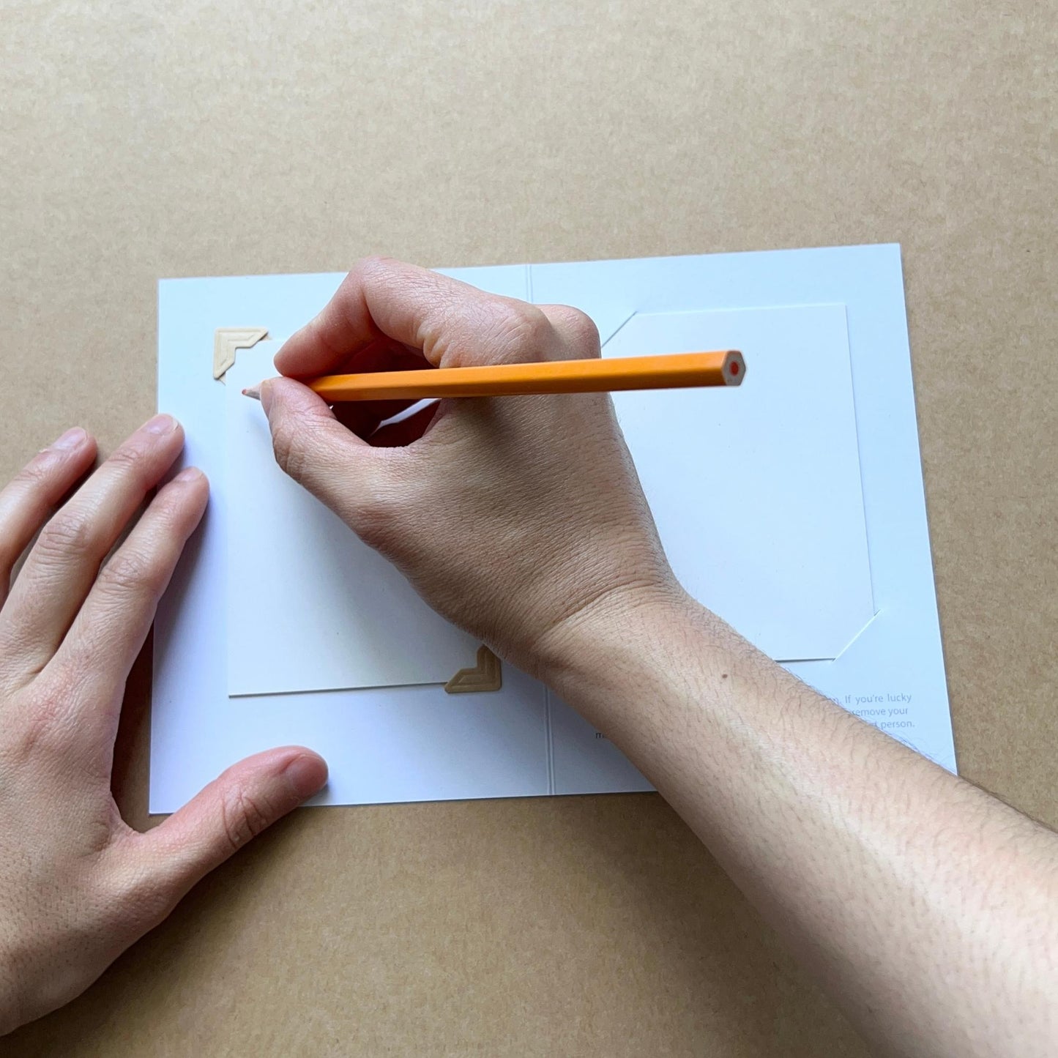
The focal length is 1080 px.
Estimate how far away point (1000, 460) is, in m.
0.482
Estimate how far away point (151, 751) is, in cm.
46.8
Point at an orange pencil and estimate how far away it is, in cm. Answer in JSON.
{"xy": [535, 379], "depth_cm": 36.4}
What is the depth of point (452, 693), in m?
0.470
